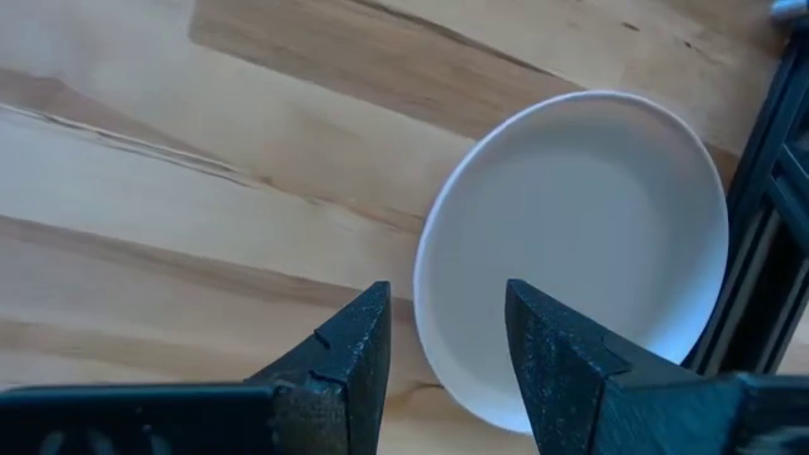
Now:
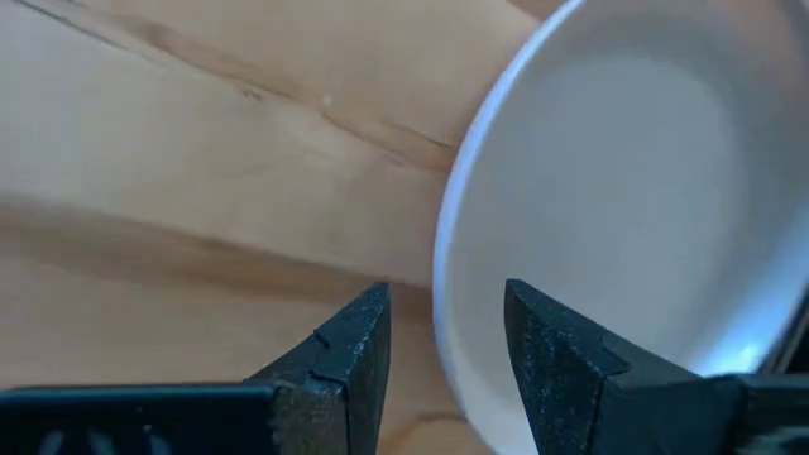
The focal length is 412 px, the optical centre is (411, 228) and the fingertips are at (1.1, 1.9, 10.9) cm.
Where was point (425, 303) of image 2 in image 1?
[410, 310]
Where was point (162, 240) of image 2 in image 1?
[271, 278]
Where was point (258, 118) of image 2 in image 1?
[317, 214]
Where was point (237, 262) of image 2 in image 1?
[308, 289]
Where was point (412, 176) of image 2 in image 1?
[403, 237]
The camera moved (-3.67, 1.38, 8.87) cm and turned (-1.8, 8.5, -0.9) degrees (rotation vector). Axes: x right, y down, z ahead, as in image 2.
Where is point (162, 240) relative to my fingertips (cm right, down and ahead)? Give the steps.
Same point in image 1: (271, 278)
Lens distortion: small
Without the rotation = (271, 278) rotated by (1.8, -8.5, 0.9) degrees = (199, 265)
Shift in x = 199 − 162 = 37 px
Pixels from centre = 199 − 411 = -212 px
Depth = (focal length × move right − pixels from centre × move ahead) / shift = (412 × (-3.67) − (-212) × 8.87) / 37 = (-1512.04 − (-1880.44)) / 37 = 368.4 / 37 = 10.0 cm
Right of the camera = (x − centre x) × depth / focal length = (162 − 411) × 10.0 / 412 = -6.0 cm
Down from the camera = (y − centre y) × depth / focal length = (240 − 228) × 10.0 / 412 = 0.3 cm
Offset = (right, down, depth) − fingertips = (-6.0, 0.3, 10.0) − (1.1, 1.9, 10.9) = (-7.1, -1.6, -0.9) cm
Is that point where the fingertips would close? no
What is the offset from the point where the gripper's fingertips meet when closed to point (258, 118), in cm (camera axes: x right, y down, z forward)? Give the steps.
Same point in image 1: (317, 214)
Lens distortion: small
Without the rotation = (317, 214) rotated by (1.8, -8.5, 0.9) degrees = (250, 198)
Shift in y = 198 − 118 = 80 px
Pixels from centre = 198 − 228 = -30 px
Depth = (focal length × move down − pixels from centre × move ahead) / shift = (412 × 1.38 − (-30) × 8.87) / 80 = (568.56 − (-266.1)) / 80 = 834.66 / 80 = 10.4 cm
Right of the camera = (x − centre x) × depth / focal length = (258 − 411) × 10.4 / 412 = -3.9 cm
Down from the camera = (y − centre y) × depth / focal length = (118 − 228) × 10.4 / 412 = -2.8 cm
Offset = (right, down, depth) − fingertips = (-3.9, -2.8, 10.4) − (1.1, 1.9, 10.9) = (-5.0, -4.7, -0.5) cm
Is that point where the fingertips would close? no
